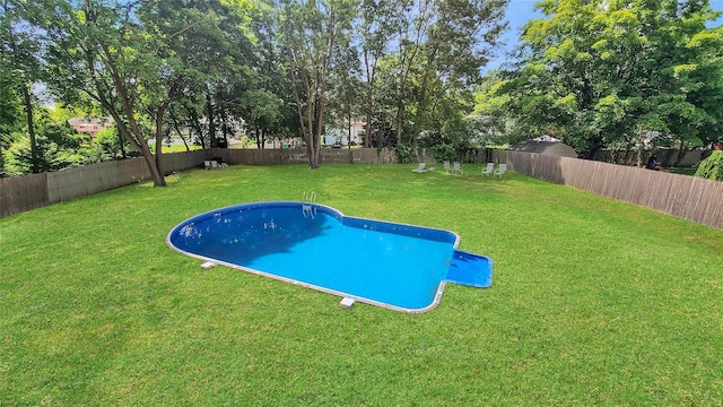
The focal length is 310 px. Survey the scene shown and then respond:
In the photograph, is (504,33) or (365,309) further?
(504,33)

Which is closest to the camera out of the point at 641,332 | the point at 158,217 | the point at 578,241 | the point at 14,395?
the point at 14,395

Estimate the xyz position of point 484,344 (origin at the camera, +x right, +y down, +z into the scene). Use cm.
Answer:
(137, 158, 348)

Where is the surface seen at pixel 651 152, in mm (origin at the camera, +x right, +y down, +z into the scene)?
(17801, -3158, 19062)

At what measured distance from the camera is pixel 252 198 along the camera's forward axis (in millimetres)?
10500

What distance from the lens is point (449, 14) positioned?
54.5ft

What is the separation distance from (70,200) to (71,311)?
8.64m

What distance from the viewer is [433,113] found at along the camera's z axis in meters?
20.4

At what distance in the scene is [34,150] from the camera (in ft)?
36.7

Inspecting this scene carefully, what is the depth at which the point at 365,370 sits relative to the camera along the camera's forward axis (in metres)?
3.12

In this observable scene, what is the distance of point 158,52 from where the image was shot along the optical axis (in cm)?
1142

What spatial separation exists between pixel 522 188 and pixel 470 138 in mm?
9451

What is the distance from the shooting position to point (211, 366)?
3.14 m

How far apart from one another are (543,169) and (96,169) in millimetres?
18397

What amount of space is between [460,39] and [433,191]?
11.1 meters

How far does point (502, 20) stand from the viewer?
56.9ft

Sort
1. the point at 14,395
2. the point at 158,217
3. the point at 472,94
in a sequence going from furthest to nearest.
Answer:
the point at 472,94 > the point at 158,217 > the point at 14,395

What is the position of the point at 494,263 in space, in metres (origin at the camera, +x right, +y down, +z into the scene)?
(2.36, 1.07, 5.51)

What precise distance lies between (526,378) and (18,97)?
16899mm

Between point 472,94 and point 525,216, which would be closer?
point 525,216

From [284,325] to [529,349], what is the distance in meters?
2.82

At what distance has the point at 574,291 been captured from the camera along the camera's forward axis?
4.61m

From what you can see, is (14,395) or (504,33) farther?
(504,33)
